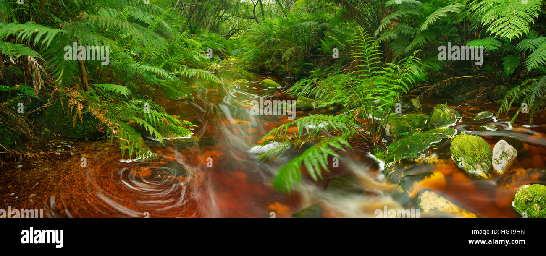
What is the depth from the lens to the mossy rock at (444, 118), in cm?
312.3
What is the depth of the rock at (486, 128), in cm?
285.4
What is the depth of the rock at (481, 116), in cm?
314.4
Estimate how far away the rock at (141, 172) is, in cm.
223.8
